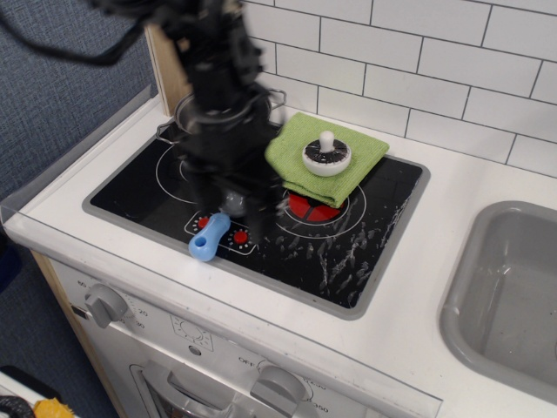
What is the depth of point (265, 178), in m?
0.372
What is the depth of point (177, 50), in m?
0.334
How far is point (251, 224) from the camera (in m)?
0.404
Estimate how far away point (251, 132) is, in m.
0.385
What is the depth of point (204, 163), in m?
0.416
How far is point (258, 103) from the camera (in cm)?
37.7
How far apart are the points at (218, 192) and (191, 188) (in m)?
0.031
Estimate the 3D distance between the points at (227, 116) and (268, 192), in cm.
6.6
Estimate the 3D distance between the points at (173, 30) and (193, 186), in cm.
13.6
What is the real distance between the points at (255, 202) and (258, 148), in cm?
4.4
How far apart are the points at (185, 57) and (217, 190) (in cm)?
13.3
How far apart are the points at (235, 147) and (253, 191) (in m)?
0.034
